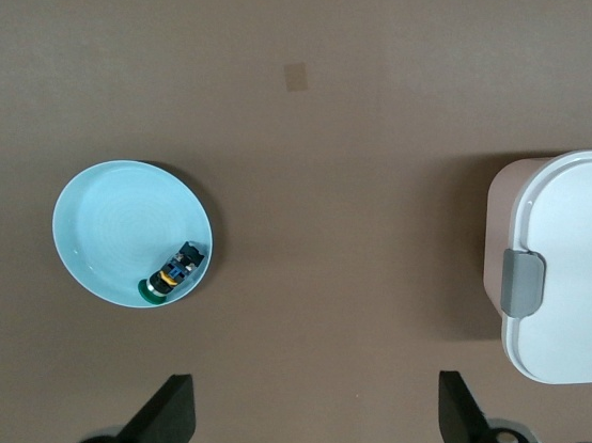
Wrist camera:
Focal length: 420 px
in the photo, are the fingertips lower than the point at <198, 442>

no

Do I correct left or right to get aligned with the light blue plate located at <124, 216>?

left

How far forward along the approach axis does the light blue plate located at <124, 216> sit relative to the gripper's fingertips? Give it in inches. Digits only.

13.6

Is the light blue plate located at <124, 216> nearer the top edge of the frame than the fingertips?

yes

